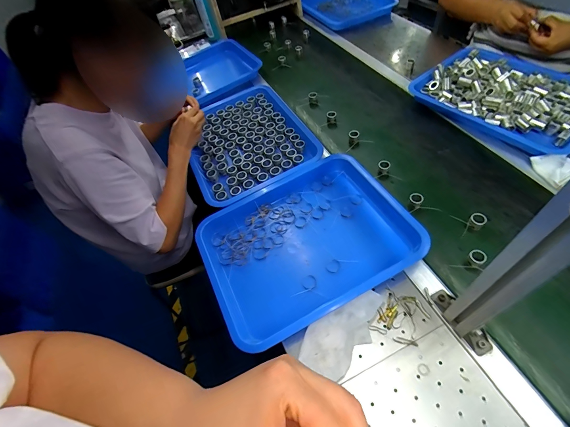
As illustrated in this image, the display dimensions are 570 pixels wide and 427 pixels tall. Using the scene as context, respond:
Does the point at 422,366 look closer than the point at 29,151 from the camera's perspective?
Yes

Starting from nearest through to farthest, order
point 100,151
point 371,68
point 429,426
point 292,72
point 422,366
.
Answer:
point 429,426
point 422,366
point 100,151
point 371,68
point 292,72

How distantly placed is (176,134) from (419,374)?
618mm

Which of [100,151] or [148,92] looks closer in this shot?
[100,151]

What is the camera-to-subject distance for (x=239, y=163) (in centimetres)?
69.9

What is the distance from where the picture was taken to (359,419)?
162mm

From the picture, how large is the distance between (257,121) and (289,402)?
0.711 meters

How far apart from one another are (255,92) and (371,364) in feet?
2.406

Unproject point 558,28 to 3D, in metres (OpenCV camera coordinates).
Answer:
(0.692, -0.468, 0.737)

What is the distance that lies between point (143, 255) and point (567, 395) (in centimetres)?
82.9

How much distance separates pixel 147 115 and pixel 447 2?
40.31 inches

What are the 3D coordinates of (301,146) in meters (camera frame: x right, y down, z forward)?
(0.039, -0.160, 0.694)

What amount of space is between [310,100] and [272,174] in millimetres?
285

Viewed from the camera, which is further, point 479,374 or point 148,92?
point 148,92

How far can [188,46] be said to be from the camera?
1115 millimetres

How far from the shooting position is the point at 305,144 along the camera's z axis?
69.3cm

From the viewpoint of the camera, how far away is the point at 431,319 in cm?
46.5

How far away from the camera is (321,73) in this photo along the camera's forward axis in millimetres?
916

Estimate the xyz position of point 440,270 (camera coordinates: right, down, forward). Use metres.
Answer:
(0.282, 0.103, 0.528)

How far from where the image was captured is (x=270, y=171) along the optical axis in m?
0.671

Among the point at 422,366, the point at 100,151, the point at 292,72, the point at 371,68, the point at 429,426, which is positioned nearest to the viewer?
the point at 429,426

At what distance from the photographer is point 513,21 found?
76.5 centimetres

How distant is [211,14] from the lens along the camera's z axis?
101.7 cm
